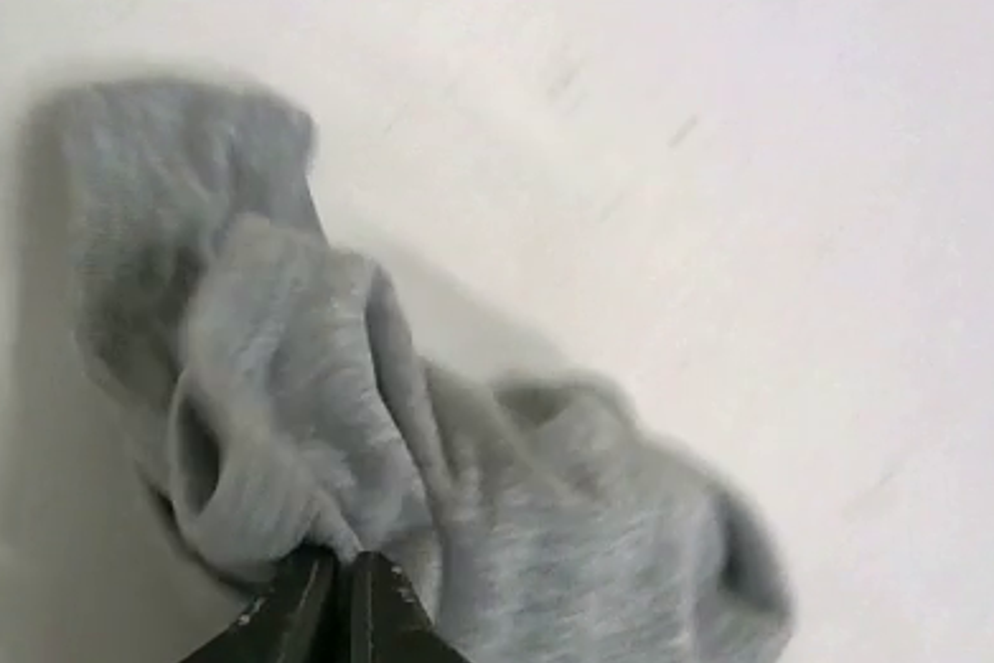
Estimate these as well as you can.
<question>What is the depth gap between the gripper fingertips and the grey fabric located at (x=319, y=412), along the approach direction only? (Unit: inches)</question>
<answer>About 1.0 in.</answer>
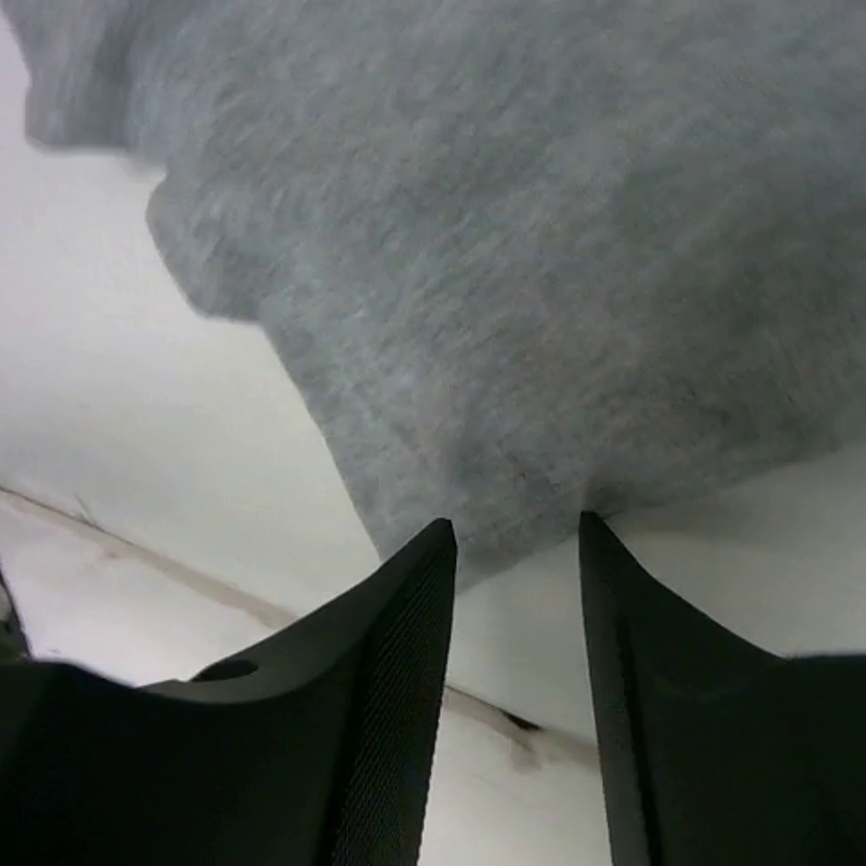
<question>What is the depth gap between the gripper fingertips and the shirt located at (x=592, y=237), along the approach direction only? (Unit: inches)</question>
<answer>About 1.3 in.</answer>
